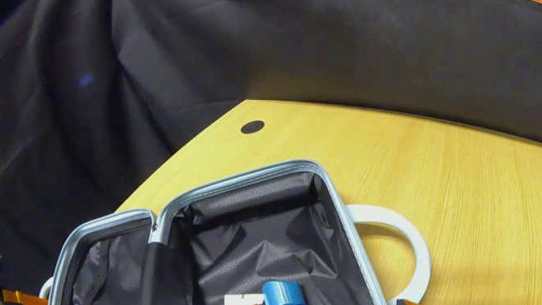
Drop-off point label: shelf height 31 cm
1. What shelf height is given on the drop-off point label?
31 cm
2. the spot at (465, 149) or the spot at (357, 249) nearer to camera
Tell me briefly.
Should be the spot at (357, 249).
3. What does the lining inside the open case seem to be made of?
It seems to be made of a thin, shiny synthetic fabric such as nylon.
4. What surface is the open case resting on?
A light wooden table
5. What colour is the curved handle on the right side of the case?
White
